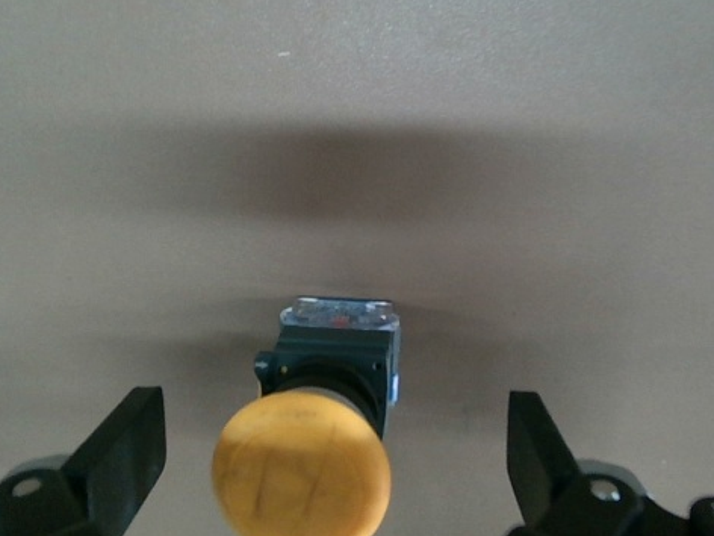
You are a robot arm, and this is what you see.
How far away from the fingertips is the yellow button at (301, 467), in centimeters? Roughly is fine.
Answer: Approximately 4 centimeters.
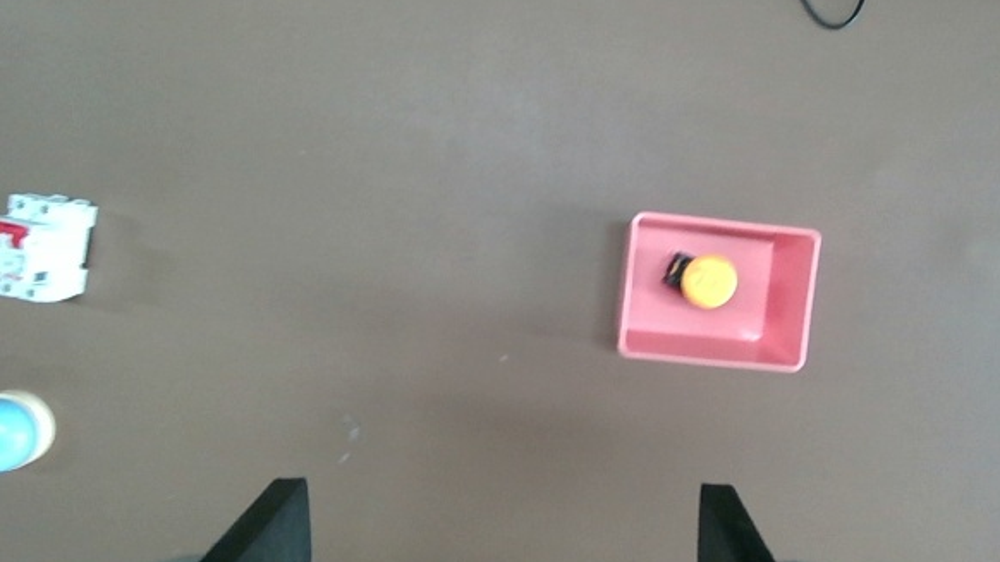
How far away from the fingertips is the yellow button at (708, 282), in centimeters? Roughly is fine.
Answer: Approximately 35 centimeters.
